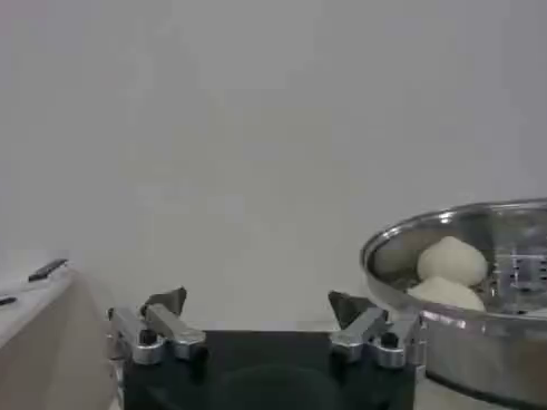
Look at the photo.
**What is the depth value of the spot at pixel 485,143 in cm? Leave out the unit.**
66.1

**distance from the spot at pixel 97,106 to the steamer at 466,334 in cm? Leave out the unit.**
61.5

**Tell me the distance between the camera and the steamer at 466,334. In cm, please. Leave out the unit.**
28.2

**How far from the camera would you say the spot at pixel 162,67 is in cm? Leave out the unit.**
60.6

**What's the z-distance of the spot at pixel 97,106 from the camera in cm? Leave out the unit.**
61.1

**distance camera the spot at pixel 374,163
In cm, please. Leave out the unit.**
66.1

